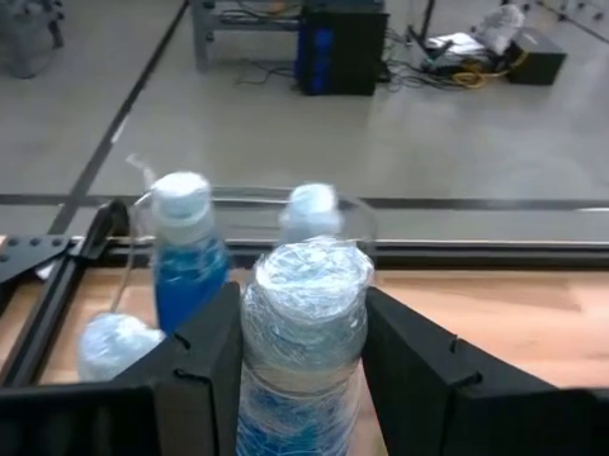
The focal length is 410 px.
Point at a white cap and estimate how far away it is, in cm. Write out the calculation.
Position in the image: (182, 189)
Endpoints: (180, 172), (184, 242)
Apparent span = √((184 - 180)² + (242 - 172)²) = 70 px
Actual span ≈ 3.5 cm
Distance = focal length · actual span / apparent span = 410 · 3.5 / 70 = 20.5 cm
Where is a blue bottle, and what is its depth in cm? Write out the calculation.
Position in the image: (190, 255)
Endpoints: (154, 253), (227, 253)
Apparent span = 227 - 154 = 73 px
Actual span ≈ 4.1 cm
Distance = focal length · actual span / apparent span = 410 · 4.1 / 73 = 23.0 cm
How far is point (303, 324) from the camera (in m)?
0.084
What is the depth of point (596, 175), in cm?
195.9
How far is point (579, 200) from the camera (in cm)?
182.0
